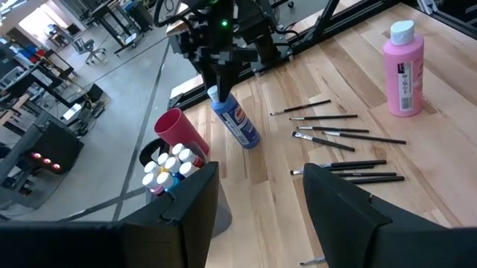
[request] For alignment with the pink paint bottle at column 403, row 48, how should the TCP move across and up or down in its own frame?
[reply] 21.7 cm to the right and 5.7 cm up
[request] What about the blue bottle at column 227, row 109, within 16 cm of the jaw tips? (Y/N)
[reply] N
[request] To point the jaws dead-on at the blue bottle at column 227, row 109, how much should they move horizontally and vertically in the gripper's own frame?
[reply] 3.6 cm to the left and 5.7 cm down
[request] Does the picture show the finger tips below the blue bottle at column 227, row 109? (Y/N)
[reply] Y
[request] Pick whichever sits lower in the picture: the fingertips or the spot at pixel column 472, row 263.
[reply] the spot at pixel column 472, row 263
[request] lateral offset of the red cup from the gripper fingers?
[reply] 15.2 cm to the left
